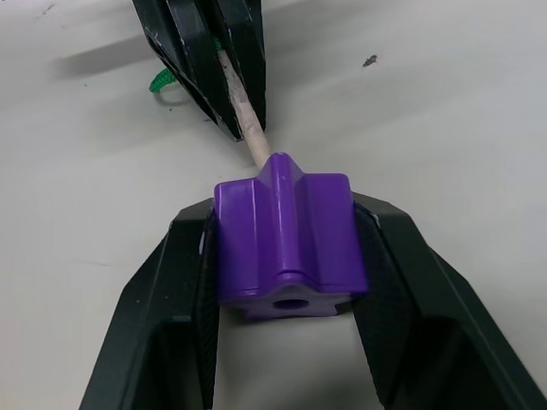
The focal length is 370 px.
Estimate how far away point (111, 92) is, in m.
0.142
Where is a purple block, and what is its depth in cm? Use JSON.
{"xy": [289, 246], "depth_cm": 6.9}
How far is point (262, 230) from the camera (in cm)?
7.8
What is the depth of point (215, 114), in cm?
10.2
